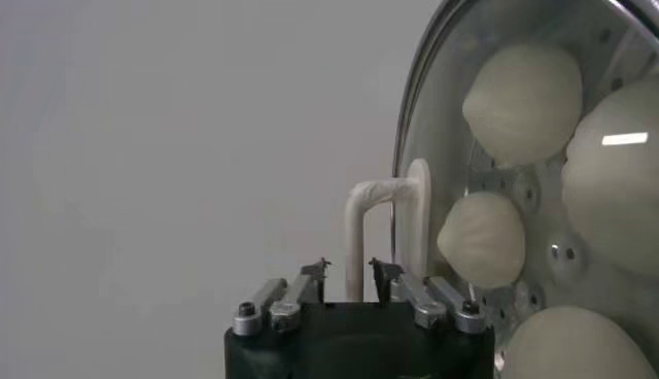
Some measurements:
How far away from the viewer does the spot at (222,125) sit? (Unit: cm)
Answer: 49.2 centimeters
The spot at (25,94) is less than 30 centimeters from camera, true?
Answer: no
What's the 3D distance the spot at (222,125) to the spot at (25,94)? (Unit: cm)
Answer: 26.8 centimeters
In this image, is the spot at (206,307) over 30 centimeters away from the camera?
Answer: yes
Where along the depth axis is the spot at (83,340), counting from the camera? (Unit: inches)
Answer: 19.6 inches
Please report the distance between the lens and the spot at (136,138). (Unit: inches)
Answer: 19.0 inches
